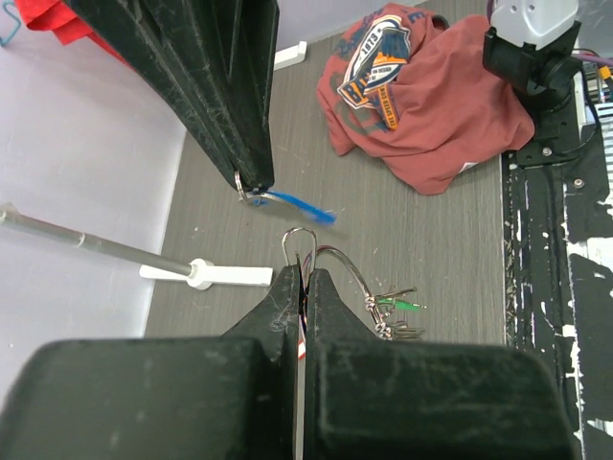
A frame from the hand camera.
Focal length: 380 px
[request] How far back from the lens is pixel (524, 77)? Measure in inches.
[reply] about 16.0 in
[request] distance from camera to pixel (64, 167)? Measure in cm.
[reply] about 72.2 cm
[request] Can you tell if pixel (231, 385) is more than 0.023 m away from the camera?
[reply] yep
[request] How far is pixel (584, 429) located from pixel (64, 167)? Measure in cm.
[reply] about 89.7 cm
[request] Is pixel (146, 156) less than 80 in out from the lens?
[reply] yep
